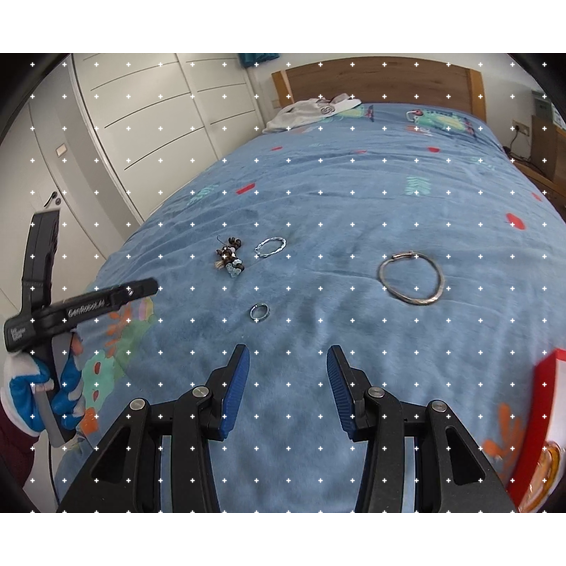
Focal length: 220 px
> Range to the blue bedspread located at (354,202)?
11.8 in
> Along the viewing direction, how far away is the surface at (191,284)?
10.9 in
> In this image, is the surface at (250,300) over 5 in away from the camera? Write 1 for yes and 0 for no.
1
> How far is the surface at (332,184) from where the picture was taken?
13.8 in
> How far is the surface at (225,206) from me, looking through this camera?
15.5 in
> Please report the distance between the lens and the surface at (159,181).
37.7 in
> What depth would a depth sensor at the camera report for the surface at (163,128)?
32.6 in
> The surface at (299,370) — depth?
6.7 in
